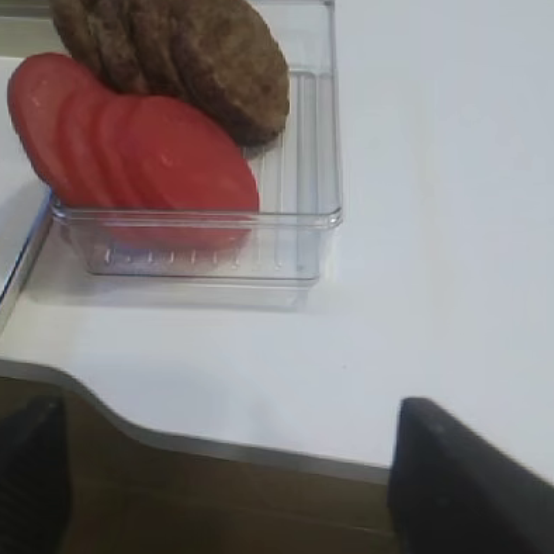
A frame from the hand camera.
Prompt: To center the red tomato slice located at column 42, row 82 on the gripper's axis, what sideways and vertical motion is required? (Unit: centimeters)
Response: left: 8.4, then up: 4.8

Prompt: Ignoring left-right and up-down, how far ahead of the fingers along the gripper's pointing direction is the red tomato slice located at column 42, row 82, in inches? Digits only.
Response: 8.8

